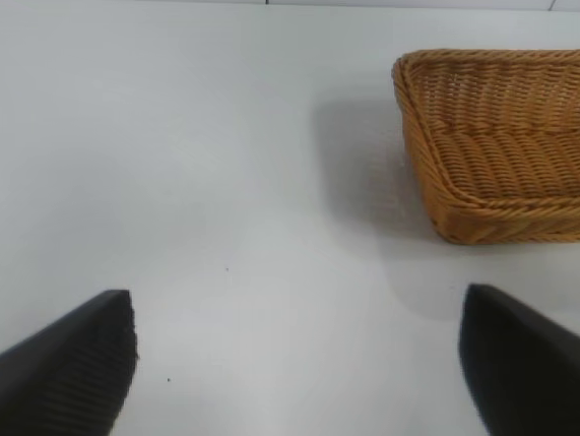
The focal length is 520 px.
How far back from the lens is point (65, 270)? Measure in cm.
40.4 centimetres
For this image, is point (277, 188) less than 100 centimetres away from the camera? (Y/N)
Y
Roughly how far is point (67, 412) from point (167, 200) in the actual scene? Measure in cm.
36.9 centimetres
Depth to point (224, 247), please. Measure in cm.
42.7 centimetres
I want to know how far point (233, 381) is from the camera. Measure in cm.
36.0 centimetres
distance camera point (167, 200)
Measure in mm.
452 millimetres
